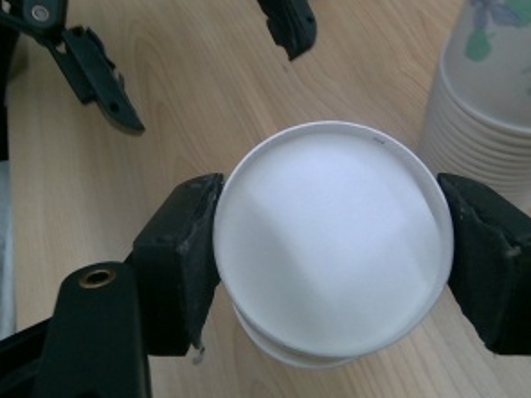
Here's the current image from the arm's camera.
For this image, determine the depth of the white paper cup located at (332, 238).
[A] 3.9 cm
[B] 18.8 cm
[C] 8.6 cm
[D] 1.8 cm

[C]

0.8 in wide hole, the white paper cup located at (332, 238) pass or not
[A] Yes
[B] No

[B]

